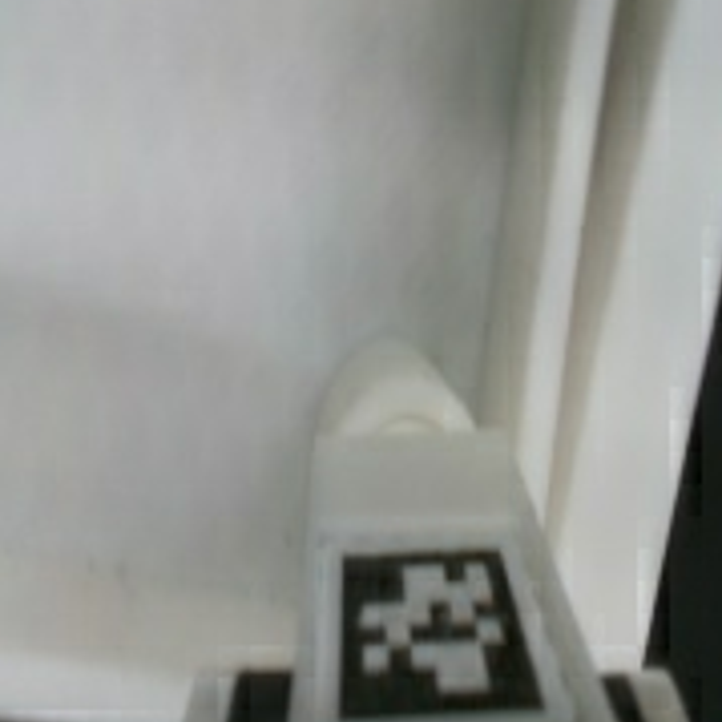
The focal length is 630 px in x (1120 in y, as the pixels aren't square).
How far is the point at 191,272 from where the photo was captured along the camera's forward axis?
0.436ft

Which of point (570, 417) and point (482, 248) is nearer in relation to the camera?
point (570, 417)

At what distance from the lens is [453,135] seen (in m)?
0.136

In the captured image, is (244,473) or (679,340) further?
(244,473)

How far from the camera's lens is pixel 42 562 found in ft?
0.444

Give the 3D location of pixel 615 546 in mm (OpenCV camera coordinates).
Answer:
(47, 19, 116)

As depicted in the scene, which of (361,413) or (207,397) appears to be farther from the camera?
(207,397)

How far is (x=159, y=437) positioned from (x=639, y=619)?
3.85 inches

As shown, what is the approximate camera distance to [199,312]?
13.4cm

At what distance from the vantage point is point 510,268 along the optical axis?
0.436 feet

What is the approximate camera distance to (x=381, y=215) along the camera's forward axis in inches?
5.35

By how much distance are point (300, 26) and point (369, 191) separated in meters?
0.023

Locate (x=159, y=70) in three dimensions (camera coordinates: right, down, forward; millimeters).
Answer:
(-40, -32, 128)

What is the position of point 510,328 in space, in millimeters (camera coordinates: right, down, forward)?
(31, -4, 130)

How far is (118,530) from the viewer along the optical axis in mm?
136

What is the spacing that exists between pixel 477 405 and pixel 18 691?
9.7cm

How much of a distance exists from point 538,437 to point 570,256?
0.064 ft

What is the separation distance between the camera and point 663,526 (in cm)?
11.6

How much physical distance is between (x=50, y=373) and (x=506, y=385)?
3.64 inches

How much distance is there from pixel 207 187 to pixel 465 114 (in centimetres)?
5.5

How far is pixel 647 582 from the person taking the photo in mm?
117
